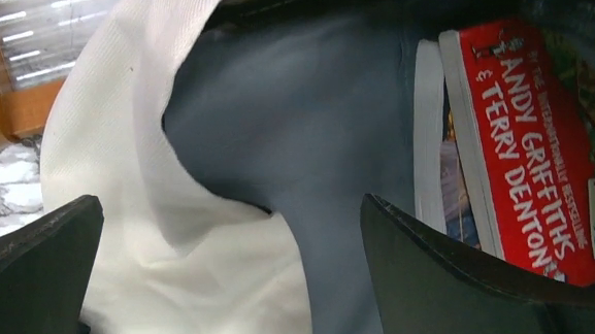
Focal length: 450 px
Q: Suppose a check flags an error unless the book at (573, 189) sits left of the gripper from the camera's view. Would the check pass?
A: no
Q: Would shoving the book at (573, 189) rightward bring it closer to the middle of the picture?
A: no
